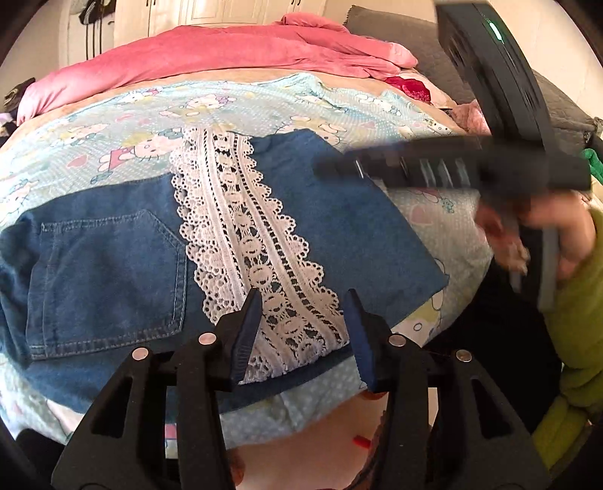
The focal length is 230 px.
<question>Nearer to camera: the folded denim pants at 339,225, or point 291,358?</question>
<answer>The nearer one is point 291,358.</answer>
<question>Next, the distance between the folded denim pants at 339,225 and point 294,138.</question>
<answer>Best guess: 12.5 cm.</answer>
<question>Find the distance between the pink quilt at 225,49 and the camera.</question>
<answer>Looks like 52.4 cm.</answer>
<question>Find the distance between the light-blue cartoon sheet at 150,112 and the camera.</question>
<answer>Approximately 28.4 cm.</answer>
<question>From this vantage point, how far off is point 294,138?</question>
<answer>I'd estimate 23.9 cm.</answer>
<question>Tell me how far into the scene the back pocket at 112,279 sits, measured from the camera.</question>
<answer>That's 10.6 cm.</answer>
